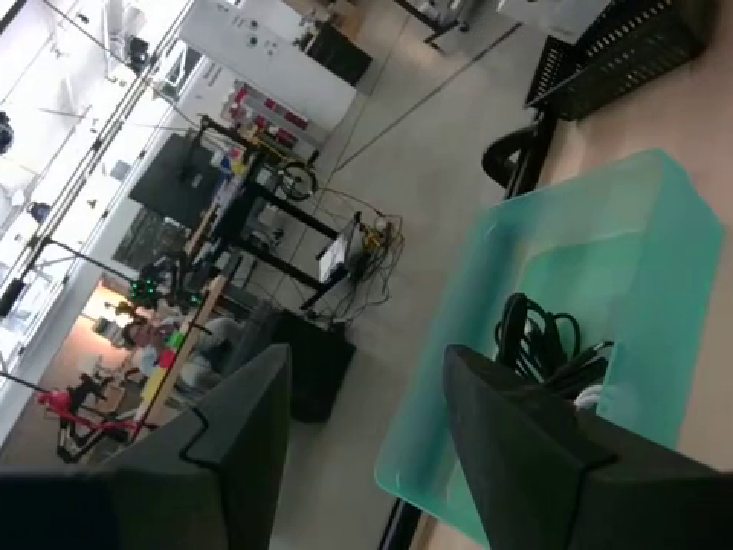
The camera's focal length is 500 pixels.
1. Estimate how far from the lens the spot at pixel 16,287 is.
~134.7in
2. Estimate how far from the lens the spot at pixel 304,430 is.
~109.7in
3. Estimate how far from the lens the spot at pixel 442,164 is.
~122.1in
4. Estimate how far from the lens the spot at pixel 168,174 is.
~122.2in
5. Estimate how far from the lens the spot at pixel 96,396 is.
~128.0in
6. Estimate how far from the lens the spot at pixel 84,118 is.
~151.5in
